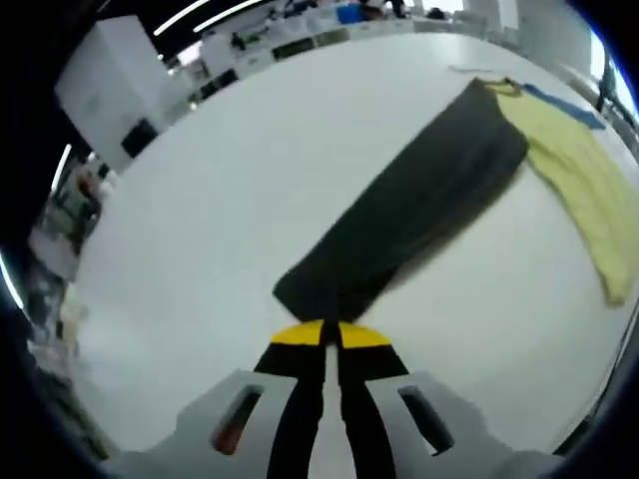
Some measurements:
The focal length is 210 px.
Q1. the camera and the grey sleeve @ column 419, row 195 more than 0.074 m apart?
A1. Yes

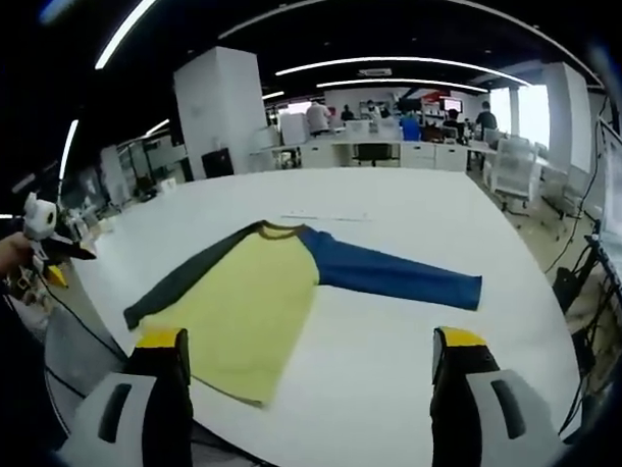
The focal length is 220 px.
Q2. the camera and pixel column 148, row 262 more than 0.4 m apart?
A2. Yes

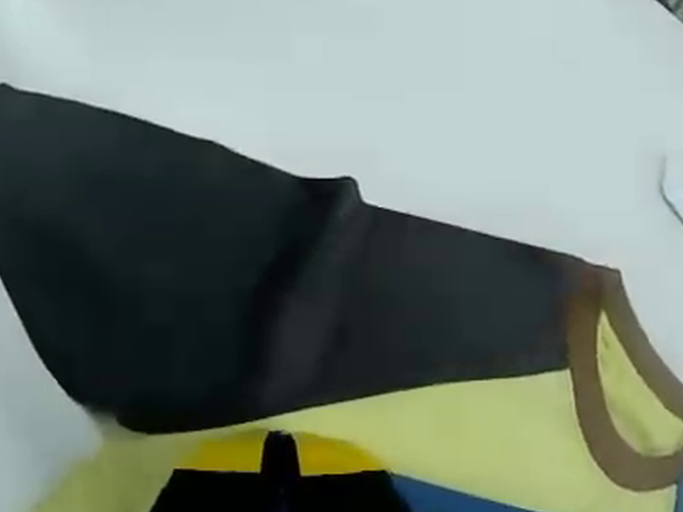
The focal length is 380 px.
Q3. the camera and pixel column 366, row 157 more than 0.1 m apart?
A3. Yes

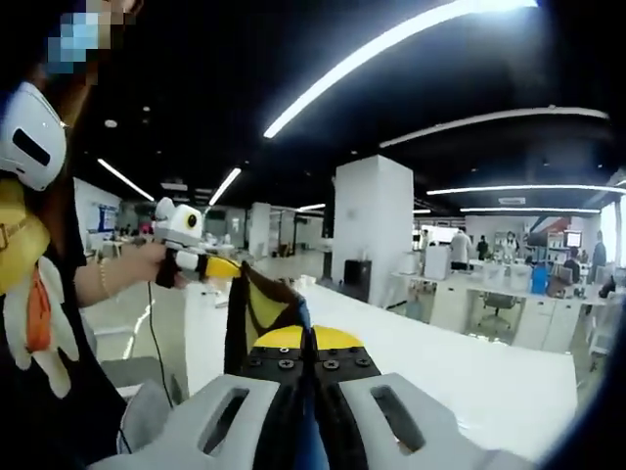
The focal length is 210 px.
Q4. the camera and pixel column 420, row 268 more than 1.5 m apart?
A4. Yes

